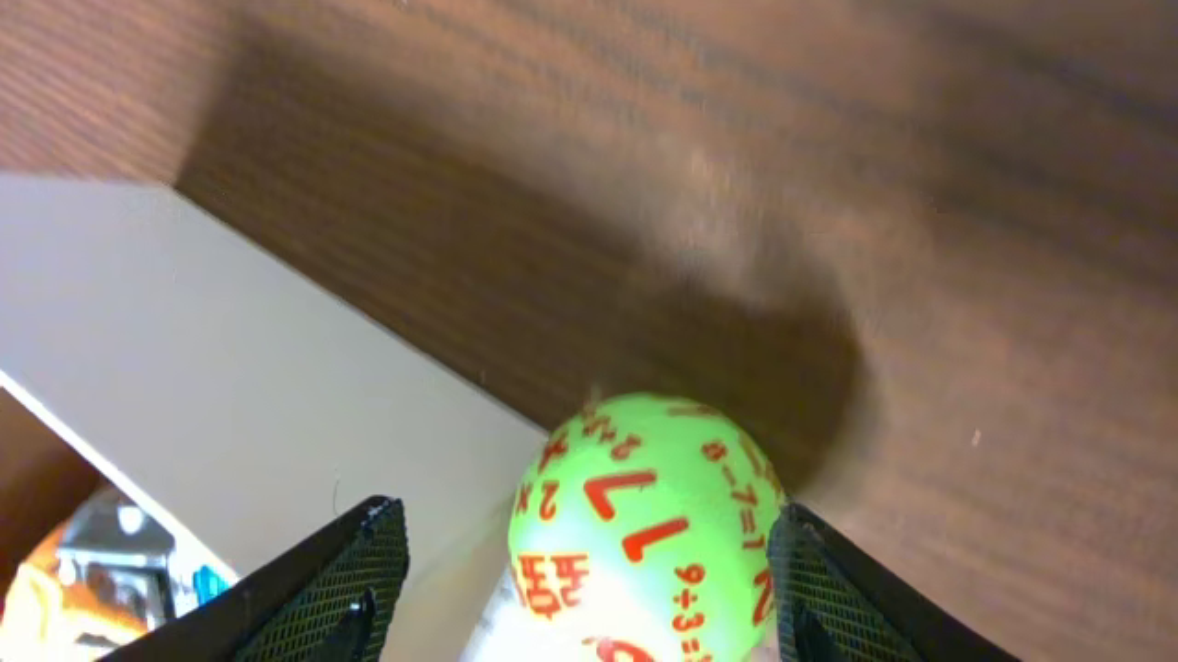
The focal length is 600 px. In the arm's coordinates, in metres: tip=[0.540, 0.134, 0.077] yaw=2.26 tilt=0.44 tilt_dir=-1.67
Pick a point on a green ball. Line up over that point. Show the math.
Green ball: at (648, 495)
Going straight down, the gripper lands at: (622, 490)
Gap right in the picture ≈ 0.006 m
Gap up in the picture ≈ -0.001 m
Picture right, in the arm's axes = (cos(yaw), sin(yaw)) = (cos(2.26), sin(2.26)) = (-0.636, 0.772)
Picture up, in the arm's axes = (-sin(yaw), cos(yaw)) = (-0.772, -0.636)
Move = gap right × picture right + gap up × picture up = 0.006 × (-0.636, 0.772) + (-0.001) × (-0.772, -0.636) = (-0.003, 0.005) m
New position = tip + move = (0.540, 0.134) + (-0.003, 0.005) = (0.537, 0.139) m
Distance to move = √((-0.003)² + 0.005²) = 0.006 m
Lined up before moving (within 0.02 m)? 0.006 < 0.02, so yes
